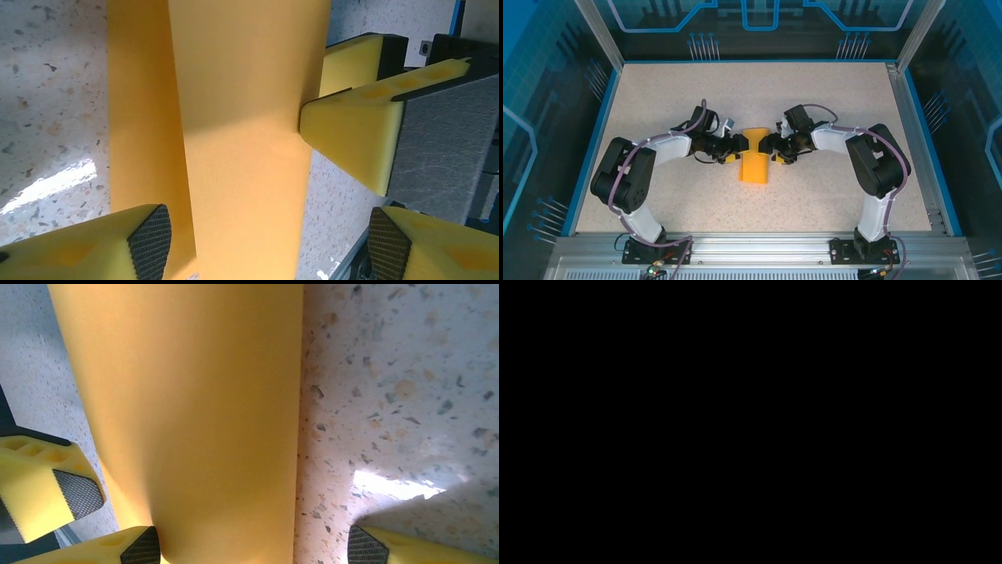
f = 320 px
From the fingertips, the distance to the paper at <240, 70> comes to 4.7 cm.
